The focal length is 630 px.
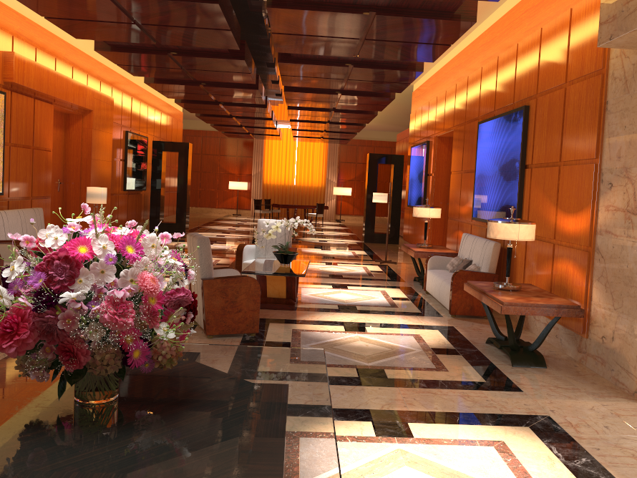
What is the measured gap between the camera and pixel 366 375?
515cm

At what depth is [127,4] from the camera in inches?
260

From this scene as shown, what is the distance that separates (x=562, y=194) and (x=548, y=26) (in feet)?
6.46

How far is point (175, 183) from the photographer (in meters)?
21.6

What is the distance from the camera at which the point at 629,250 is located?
505 cm

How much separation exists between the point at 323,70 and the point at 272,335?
4.92 m

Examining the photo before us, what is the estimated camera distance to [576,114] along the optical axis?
6.04 metres

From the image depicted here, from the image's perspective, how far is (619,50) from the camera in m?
5.33

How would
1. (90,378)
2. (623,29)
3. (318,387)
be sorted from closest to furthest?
(90,378), (318,387), (623,29)

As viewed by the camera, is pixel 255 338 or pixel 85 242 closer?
pixel 85 242

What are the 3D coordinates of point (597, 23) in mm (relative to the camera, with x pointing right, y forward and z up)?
(2548, 5660, 1967)

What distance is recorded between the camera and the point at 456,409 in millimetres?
4433

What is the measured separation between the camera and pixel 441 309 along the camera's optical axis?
322 inches

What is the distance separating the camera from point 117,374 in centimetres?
210

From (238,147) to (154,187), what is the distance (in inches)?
463

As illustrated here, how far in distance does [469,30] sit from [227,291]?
661 cm

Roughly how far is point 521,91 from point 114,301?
6.79 m

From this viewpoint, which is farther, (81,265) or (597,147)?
(597,147)

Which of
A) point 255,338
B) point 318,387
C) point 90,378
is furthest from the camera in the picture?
point 255,338

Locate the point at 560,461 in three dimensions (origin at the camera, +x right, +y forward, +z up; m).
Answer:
(1.39, 3.65, -1.28)

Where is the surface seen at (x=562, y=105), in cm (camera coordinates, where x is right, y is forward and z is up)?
(250, 637, 136)

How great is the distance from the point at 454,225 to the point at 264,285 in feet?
14.2

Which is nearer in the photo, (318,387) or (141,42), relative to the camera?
(318,387)
